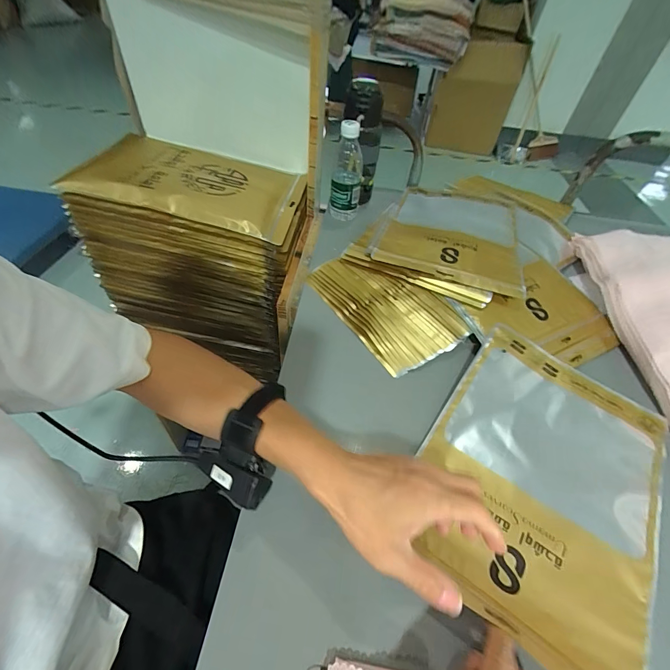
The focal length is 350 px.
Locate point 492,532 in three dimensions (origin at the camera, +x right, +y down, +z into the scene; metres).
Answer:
(0.128, 0.160, 0.282)

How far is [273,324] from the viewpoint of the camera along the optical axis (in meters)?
0.69

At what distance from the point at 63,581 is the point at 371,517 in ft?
0.88

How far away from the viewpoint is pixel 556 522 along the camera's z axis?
36.8 cm

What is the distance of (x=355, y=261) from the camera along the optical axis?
1.926ft

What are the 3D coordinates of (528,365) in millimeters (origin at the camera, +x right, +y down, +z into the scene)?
(273, 43, 491)

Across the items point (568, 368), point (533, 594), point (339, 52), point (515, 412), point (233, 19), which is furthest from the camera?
point (339, 52)

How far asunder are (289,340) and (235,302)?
14.5 cm

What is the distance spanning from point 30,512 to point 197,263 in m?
0.43

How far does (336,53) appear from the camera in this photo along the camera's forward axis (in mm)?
2249

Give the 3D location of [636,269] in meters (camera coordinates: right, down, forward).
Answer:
(0.503, -0.110, 0.583)

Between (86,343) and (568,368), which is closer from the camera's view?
(86,343)

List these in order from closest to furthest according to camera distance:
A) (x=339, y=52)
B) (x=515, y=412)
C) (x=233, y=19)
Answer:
(x=515, y=412) < (x=233, y=19) < (x=339, y=52)

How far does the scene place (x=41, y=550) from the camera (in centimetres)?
27.7

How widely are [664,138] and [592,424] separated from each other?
67.0 centimetres

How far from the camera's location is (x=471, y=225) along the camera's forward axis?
67.1 centimetres

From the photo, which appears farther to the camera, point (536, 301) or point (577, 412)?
point (536, 301)

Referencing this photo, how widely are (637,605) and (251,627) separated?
352 mm

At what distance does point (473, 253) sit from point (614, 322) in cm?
24.7

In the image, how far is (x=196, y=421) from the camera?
0.33m

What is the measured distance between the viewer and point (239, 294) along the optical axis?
2.107ft

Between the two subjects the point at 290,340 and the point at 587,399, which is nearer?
the point at 587,399

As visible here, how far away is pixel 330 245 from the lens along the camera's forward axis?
2.239ft
